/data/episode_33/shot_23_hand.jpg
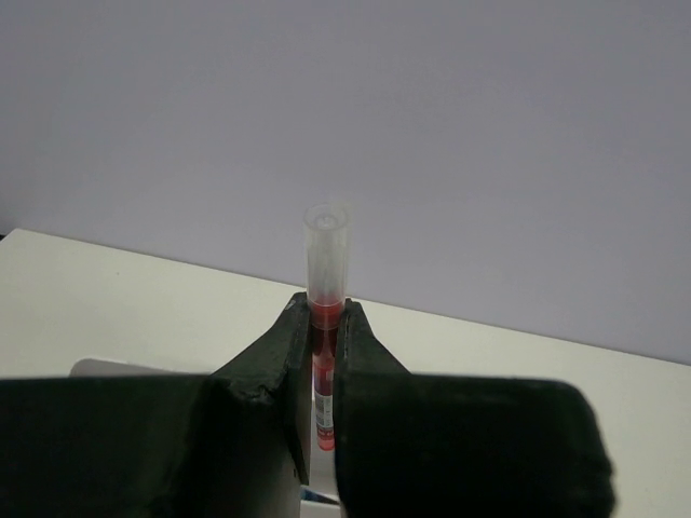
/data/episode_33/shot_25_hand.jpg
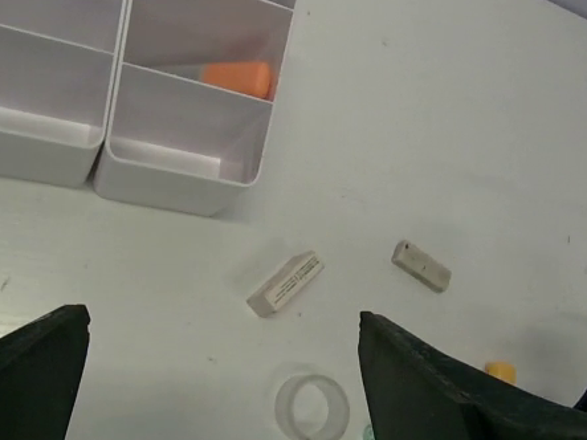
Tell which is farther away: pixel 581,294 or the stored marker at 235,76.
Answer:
pixel 581,294
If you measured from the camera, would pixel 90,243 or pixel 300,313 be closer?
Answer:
pixel 90,243
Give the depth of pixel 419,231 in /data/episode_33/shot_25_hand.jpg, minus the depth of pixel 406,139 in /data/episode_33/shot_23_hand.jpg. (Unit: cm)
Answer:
11.3
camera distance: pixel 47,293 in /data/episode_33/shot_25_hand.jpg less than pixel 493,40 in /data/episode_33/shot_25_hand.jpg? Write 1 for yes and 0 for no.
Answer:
1
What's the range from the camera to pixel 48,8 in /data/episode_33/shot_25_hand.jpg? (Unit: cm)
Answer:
31.4
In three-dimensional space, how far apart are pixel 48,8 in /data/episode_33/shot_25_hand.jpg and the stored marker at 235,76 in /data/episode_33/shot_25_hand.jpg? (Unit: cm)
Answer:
12.2
